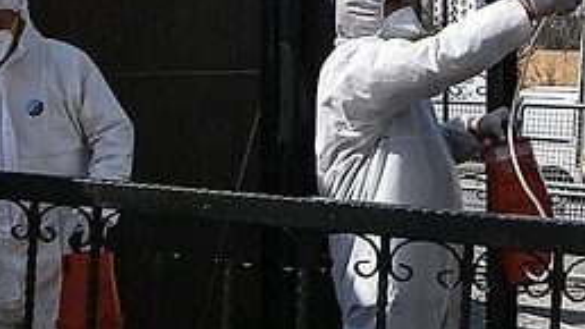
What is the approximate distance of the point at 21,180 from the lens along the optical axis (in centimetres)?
256

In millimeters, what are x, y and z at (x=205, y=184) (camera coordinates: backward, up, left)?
(-5161, -94, 402)

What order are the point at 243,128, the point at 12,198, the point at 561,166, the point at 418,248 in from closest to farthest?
the point at 12,198, the point at 418,248, the point at 243,128, the point at 561,166

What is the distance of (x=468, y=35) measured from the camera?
121 inches

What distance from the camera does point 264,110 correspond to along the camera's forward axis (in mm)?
4584

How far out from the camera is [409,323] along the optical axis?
3421 mm

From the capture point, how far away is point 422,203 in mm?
3568

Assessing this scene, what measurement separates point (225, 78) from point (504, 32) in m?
2.23

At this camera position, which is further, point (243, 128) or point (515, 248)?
point (243, 128)

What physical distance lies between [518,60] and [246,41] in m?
1.42

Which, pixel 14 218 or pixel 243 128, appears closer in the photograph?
pixel 14 218

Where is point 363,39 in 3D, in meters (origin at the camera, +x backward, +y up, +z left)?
(-3.54, 0.39, -0.23)

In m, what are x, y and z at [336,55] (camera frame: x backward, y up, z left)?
(-3.59, 0.35, -0.14)

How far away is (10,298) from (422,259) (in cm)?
131

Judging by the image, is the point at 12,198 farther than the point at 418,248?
No

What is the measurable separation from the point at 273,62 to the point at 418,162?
1.20 meters

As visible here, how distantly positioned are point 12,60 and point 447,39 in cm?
144

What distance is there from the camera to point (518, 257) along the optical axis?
123 inches

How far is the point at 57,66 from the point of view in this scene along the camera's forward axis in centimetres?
371

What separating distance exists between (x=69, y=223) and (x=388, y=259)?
5.80ft

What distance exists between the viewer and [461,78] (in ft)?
10.4

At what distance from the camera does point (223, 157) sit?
16.7ft

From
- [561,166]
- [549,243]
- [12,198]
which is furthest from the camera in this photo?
[561,166]
